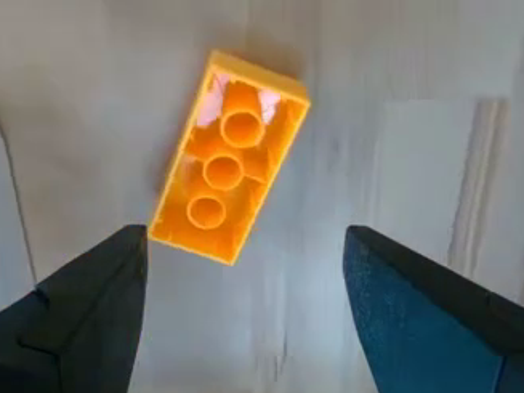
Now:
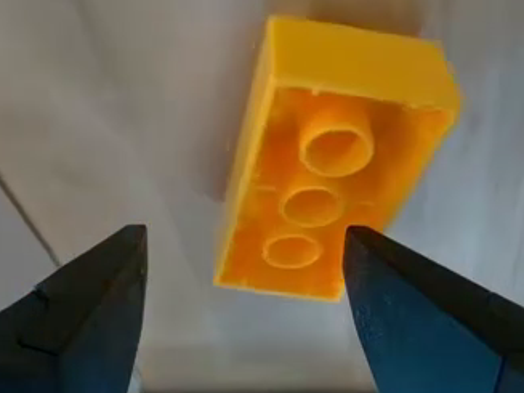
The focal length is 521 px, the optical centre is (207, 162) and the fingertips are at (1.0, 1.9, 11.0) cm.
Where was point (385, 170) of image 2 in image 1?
[269, 153]
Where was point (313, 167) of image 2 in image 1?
[227, 138]
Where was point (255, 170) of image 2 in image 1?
[186, 147]
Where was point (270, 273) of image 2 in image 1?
[189, 231]
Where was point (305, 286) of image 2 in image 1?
[212, 247]
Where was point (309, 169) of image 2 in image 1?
[224, 139]
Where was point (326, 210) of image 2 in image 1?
[231, 176]
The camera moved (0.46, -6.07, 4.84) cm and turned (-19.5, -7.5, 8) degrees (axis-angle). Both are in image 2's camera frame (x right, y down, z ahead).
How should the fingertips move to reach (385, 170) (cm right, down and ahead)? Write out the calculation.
Match in image 1: (269, 153)
Lens distortion: small
Corrected for the turn = (269, 153) rotated by (19.5, 7.5, -8) degrees = (332, -50)
Parallax in y = -50 - 170 = -220 px
Pixels from centre = -50 - 162 = -212 px
Depth = (focal length * move down - pixels from centre * move ahead) / parallax = (521 * (-6.07) - (-212) * 4.84) / (-220) = (-3162.47 - (-1026.08)) / (-220) = -2136.39 / (-220) = 9.7 cm
Right of the camera = (x - centre x) * depth / focal length = (385 - 207) * 9.7 / 521 = 3.3 cm
Down from the camera = (y - centre y) * depth / focal length = (170 - 162) * 9.7 / 521 = 0.1 cm
From the fingertips = (right, down, depth) - fingertips = (3.3, 0.1, 9.7) - (1.0, 1.9, 11.0) = (2.3, -1.8, -1.3) cm
Would the fingertips close on that exact spot? no
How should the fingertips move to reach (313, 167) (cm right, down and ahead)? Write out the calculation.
Match in image 1: (227, 138)
Lens distortion: small
Corrected for the turn = (227, 138) rotated by (19.5, 7.5, -8) degrees = (284, -59)
Parallax in y = -59 - 167 = -226 px
Pixels from centre = -59 - 162 = -221 px
Depth = (focal length * move down - pixels from centre * move ahead) / parallax = (521 * (-6.07) - (-221) * 4.84) / (-226) = (-3162.47 - (-1069.64)) / (-226) = -2092.83 / (-226) = 9.3 cm
Right of the camera = (x - centre x) * depth / focal length = (313 - 207) * 9.3 / 521 = 1.9 cm
Down from the camera = (y - centre y) * depth / focal length = (167 - 162) * 9.3 / 521 = 0.1 cm
From the fingertips = (right, down, depth) - fingertips = (1.9, 0.1, 9.3) - (1.0, 1.9, 11.0) = (0.9, -1.8, -1.7) cm
Would the fingertips close on that exact spot? no
